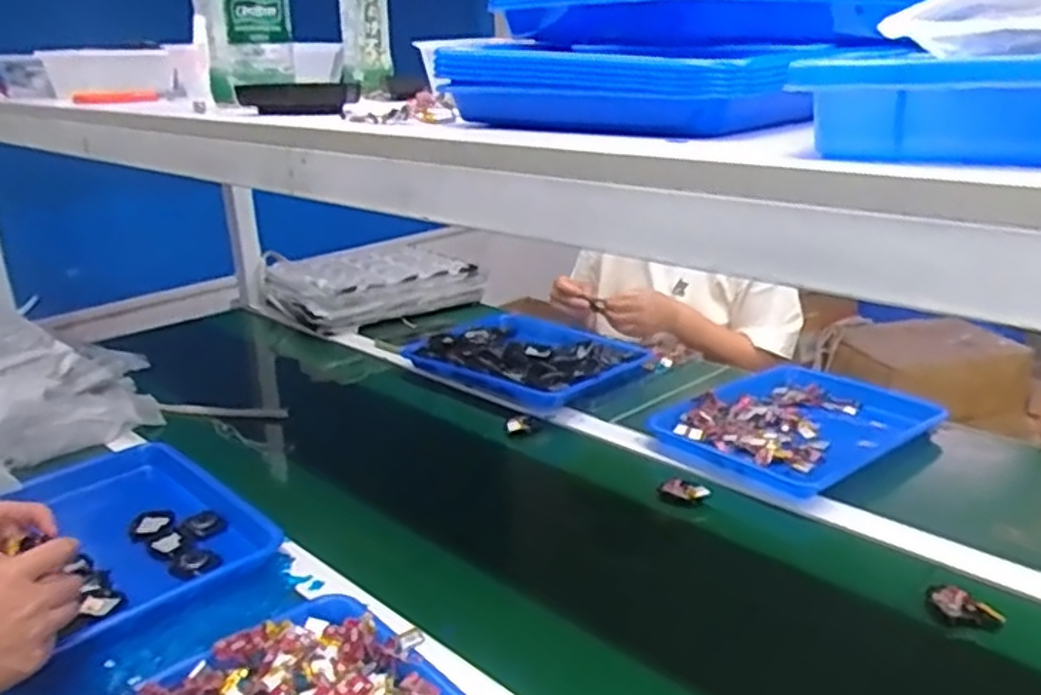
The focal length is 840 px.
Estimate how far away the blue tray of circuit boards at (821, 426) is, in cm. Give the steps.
Edges: (646, 427), (947, 414)
Actual size ~ 38.8 cm
Size in the image = sqrt((947 - 646)**2 + (427 - 414)**2) = 301 px
Distance from the camera = focal length * actual size / size in the image = 840 * 38.8 / 301 = 108.3 cm
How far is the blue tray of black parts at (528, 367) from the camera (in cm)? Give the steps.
Edges: (402, 351), (656, 360)
Actual size ~ 39.7 cm
Size in the image = sqrt((656 - 402)**2 + (360 - 351)**2) = 254 px
Distance from the camera = focal length * actual size / size in the image = 840 * 39.7 / 254 = 131.3 cm
